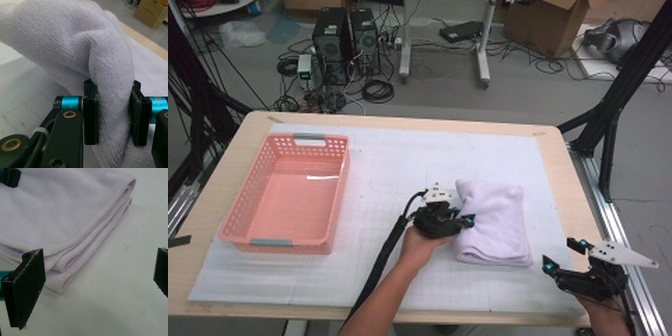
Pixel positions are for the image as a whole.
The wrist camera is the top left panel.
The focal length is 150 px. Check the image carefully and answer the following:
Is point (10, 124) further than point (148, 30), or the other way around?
point (148, 30)

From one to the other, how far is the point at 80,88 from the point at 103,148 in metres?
0.045

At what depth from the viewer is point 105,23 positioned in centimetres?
9.3

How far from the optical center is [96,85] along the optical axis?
88mm

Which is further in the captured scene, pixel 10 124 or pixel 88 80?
pixel 10 124

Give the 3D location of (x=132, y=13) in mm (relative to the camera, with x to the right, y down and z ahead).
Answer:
(841, -1233, 2583)

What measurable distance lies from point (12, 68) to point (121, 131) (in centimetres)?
13.1

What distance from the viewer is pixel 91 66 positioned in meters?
0.086

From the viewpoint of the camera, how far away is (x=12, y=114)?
0.424 feet

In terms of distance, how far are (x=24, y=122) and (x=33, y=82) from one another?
0.145 ft

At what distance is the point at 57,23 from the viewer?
88 mm

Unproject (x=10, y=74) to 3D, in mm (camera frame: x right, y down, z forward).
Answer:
(-73, -9, 156)

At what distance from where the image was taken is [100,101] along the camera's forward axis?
0.273 feet

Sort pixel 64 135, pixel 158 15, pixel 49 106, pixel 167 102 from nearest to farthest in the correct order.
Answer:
pixel 64 135
pixel 167 102
pixel 49 106
pixel 158 15

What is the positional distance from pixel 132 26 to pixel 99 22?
89.59 inches

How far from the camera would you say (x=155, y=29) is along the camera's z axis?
2.402 metres

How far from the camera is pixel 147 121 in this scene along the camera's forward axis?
0.075 m
